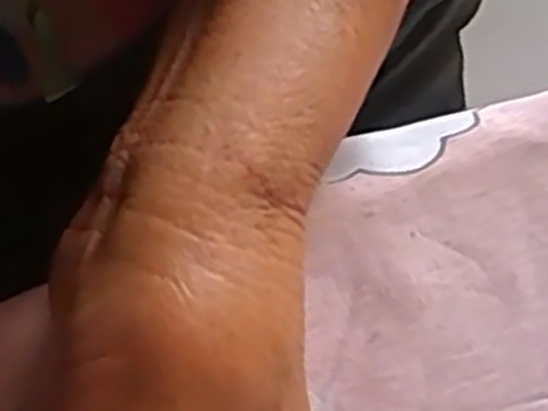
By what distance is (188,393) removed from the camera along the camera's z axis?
0.144 m

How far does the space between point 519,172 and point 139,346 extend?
14.4 cm

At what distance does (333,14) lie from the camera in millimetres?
184

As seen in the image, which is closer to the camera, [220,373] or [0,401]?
[220,373]

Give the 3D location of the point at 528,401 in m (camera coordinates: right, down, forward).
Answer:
(0.065, 0.052, 0.240)

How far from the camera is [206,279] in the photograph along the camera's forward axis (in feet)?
0.497

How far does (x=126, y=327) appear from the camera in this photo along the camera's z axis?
14.7 cm

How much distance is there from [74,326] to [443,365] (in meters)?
0.116

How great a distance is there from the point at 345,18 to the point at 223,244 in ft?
0.189

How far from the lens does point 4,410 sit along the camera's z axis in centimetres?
21.9

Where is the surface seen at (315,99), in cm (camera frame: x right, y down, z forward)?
(0.7, -2.0, 17.3)

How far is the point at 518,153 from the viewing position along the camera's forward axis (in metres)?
0.256

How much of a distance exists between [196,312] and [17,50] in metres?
0.104

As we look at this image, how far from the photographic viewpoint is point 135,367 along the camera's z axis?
144 mm

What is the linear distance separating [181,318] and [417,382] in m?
0.107

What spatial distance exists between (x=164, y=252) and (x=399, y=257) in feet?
0.344

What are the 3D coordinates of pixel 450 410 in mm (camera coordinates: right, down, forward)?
(45, 54, 236)

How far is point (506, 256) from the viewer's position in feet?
0.817

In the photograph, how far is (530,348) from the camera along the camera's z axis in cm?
24.3
